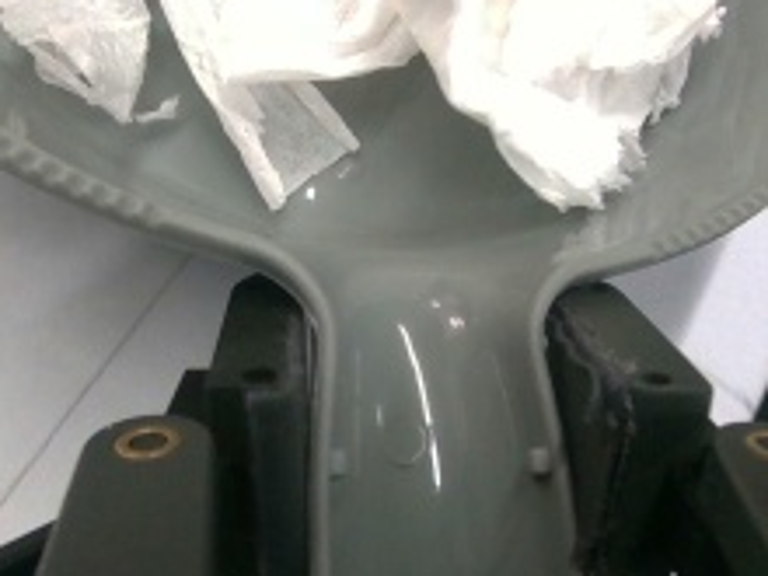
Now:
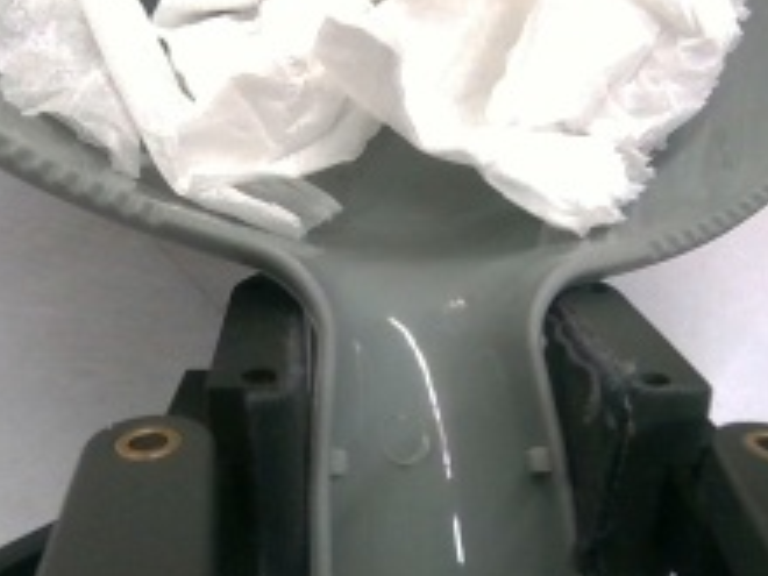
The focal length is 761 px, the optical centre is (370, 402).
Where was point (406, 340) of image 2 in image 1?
moved
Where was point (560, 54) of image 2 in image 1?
out of view
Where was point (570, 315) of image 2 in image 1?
on the gripper
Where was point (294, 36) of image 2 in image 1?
out of view
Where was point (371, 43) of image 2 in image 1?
out of view
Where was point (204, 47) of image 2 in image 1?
out of view
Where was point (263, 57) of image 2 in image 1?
out of view
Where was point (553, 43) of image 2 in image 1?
out of view
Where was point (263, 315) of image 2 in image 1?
on the gripper
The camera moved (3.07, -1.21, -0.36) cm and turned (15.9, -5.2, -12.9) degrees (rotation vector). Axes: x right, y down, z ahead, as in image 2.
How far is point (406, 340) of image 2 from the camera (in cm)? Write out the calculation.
Match in image 1: it moved, so can't triangulate
Estimated depth ≈ 10.0 cm
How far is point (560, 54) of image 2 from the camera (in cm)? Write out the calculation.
Match in image 1: out of view, so can't triangulate
Estimated depth ≈ 11.2 cm
